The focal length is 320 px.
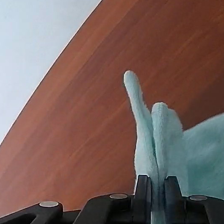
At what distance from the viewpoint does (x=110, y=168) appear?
412mm

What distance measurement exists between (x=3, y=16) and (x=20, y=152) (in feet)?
1.053

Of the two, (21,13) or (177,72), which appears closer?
(177,72)

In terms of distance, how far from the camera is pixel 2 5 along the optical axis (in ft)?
1.771

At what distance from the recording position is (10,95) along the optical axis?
0.725 m

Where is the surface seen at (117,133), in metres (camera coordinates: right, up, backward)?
(0.008, -0.028, -0.414)

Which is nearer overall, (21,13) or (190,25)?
(190,25)

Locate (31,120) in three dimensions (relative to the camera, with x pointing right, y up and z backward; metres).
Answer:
(-0.185, -0.019, -0.712)

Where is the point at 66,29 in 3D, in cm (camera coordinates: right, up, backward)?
(-9.2, 16.1, -61.0)

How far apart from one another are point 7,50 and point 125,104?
0.336 metres

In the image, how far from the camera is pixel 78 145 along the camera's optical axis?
0.496 meters

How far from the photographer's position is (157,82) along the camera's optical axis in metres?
0.375

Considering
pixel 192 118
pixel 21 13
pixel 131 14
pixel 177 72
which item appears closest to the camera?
pixel 192 118

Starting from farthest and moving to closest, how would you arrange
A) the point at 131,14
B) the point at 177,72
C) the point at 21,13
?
the point at 21,13
the point at 131,14
the point at 177,72

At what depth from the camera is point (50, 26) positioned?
59.9 centimetres

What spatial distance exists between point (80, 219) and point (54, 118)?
532mm

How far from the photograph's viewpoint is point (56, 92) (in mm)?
626

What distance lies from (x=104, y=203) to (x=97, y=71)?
1.384ft

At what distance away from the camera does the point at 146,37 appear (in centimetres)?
41.8

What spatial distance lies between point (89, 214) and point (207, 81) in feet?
0.827

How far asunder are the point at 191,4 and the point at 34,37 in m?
0.357

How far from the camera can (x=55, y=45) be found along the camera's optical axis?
63.6 cm

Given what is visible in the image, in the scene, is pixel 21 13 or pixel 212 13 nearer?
pixel 212 13
